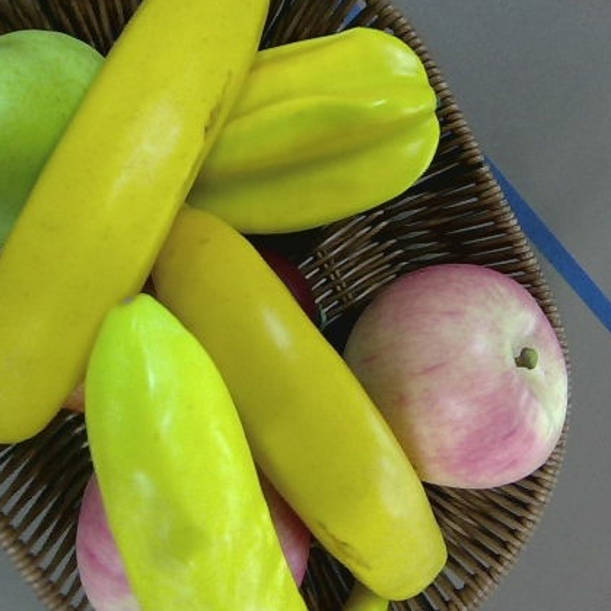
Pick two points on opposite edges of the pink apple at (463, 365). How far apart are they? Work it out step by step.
Physical span ~ 8.0 cm
Edge pixels: (406, 276), (532, 472)
Span in pixels = sqrt((532 - 406)**2 + (472 - 276)**2) = 233 px
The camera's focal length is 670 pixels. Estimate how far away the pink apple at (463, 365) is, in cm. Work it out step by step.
Distance = focal length * physical span / span in pixels = 670 * 8.0 / 233 = 23.0 cm
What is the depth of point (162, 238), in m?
0.186
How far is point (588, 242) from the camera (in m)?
0.322
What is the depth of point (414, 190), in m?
0.282
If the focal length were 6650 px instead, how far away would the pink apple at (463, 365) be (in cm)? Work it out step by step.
Distance = focal length * physical span / span in pixels = 6650 * 8.0 / 233 = 228.3 cm
